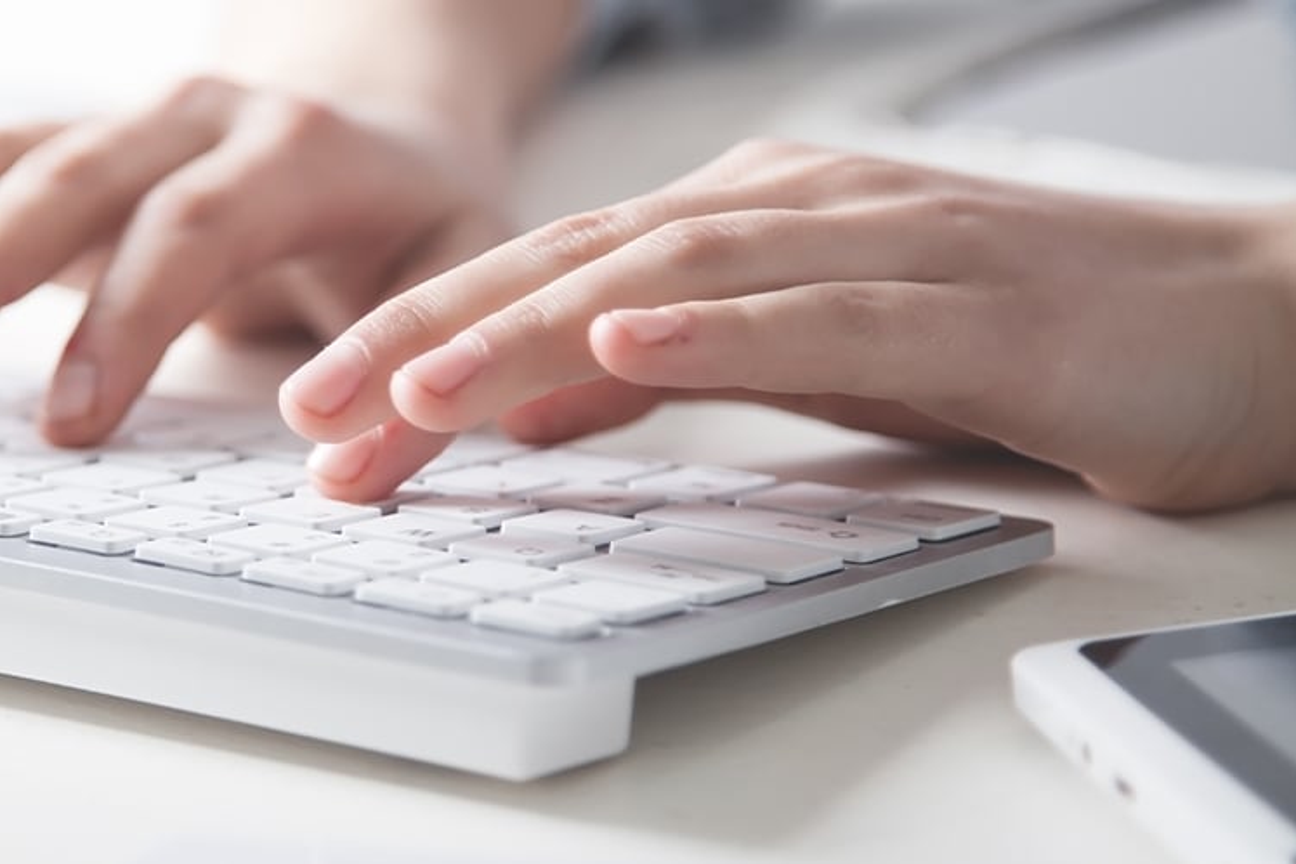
Which is nearer to the camera, would you say: point x=1080, y=441 or point x=104, y=739? Answer: point x=104, y=739
What distance is the keyboard key at x=786, y=530 from the camera at, in m? Answer: 0.40
What's the spatial distance between the keyboard key at x=786, y=530 and point x=1080, y=441, in m? Answer: 0.06
What's the camera depth reading for point x=387, y=399, in m? Answer: 0.41
Taking depth into account, what's the distance between point x=387, y=399 and point x=890, y=323, in m? Answer: 0.07
